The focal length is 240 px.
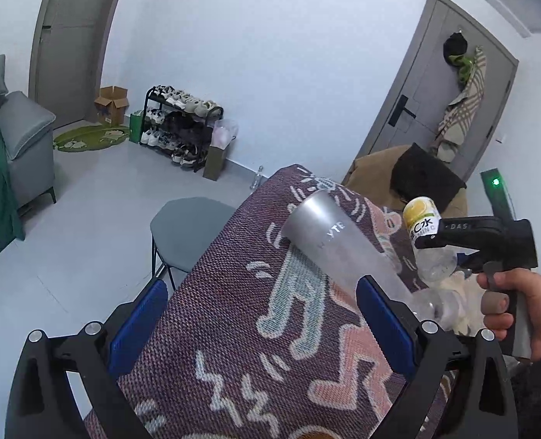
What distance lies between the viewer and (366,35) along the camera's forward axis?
43.96 inches

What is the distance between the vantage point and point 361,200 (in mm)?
461

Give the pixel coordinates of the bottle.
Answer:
(421, 214)

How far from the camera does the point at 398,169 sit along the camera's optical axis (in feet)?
2.932

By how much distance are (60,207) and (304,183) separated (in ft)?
4.690

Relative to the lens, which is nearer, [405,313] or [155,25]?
[405,313]

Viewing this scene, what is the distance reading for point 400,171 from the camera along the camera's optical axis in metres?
0.889

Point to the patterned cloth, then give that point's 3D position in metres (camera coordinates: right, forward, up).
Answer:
[246,312], at (-0.023, 0.220, -0.091)

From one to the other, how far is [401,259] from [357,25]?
1547 millimetres

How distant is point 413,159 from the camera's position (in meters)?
0.864

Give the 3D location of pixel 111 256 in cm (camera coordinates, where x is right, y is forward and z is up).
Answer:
(-78.2, 97.8, -18.9)

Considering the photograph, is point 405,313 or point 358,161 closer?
point 405,313

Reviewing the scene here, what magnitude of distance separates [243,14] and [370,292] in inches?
74.30

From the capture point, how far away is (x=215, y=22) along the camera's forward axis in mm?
1294

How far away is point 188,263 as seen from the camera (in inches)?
25.92

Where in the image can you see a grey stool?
(187, 231)

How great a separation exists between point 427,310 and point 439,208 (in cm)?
73.8

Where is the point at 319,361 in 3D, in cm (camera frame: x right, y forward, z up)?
(5.1, 20.9, -14.5)

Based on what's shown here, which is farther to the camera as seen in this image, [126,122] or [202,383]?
[126,122]

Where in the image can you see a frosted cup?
(341, 250)

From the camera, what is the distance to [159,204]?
1367 millimetres
